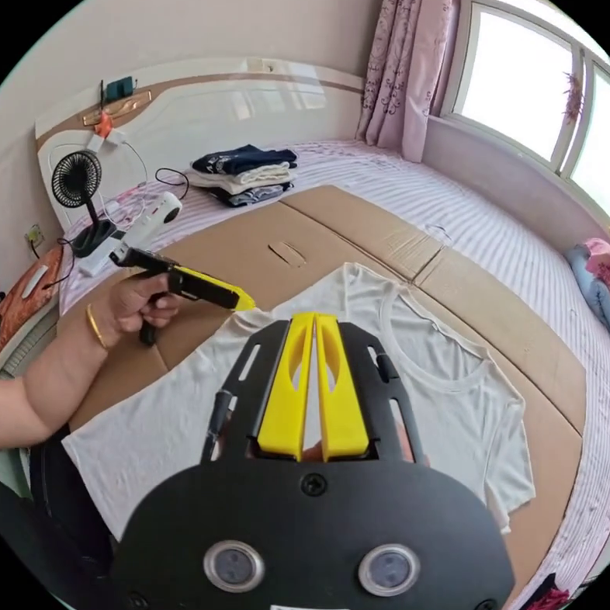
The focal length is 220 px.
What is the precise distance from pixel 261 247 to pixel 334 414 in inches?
25.58

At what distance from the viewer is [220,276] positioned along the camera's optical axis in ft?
1.869

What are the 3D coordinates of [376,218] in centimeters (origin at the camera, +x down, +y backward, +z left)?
(-35.1, -82.3, -28.4)

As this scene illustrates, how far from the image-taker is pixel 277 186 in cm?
93.4

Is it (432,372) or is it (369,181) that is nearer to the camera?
(432,372)

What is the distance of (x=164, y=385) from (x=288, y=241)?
53.0cm

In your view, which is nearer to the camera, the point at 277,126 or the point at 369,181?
the point at 369,181

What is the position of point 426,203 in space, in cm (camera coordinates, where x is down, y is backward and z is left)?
(-59.0, -107.6, -68.9)

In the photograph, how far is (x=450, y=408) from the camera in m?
0.365

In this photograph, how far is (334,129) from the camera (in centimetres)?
171.4

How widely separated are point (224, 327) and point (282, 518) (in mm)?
448

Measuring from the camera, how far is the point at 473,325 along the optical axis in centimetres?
50.7

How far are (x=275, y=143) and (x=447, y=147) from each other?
1.592 metres

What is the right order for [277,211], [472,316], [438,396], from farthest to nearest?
[277,211], [472,316], [438,396]

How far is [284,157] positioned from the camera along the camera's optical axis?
2.900 feet

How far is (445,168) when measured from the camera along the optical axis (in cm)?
165.7

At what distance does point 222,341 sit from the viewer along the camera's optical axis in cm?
42.7

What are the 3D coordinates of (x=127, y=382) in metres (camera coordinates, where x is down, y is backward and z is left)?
(0.162, -0.366, 0.390)

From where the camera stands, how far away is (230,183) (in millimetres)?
797

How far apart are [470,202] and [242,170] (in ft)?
5.168

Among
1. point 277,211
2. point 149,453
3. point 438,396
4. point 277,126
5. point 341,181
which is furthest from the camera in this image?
point 277,126

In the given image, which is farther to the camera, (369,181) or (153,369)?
(369,181)

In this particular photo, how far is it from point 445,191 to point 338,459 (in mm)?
1856
